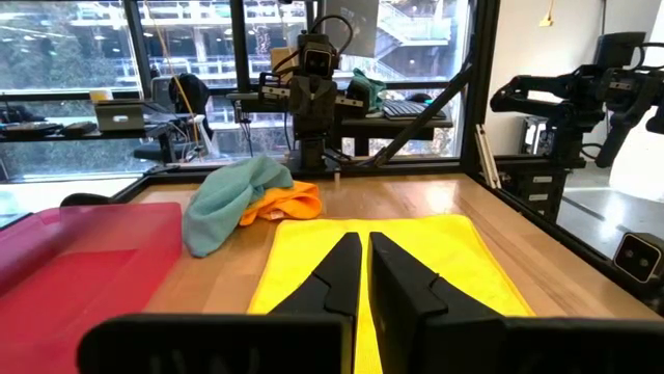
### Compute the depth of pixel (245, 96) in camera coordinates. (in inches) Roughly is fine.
roughly 47 in

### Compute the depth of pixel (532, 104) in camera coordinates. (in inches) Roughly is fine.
roughly 30 in

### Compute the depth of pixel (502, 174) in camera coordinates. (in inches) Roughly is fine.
roughly 32 in

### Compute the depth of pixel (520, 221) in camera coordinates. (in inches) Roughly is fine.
roughly 21 in

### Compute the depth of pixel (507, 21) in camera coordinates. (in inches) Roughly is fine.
roughly 115 in

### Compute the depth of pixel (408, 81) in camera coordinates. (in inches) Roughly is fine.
roughly 137 in

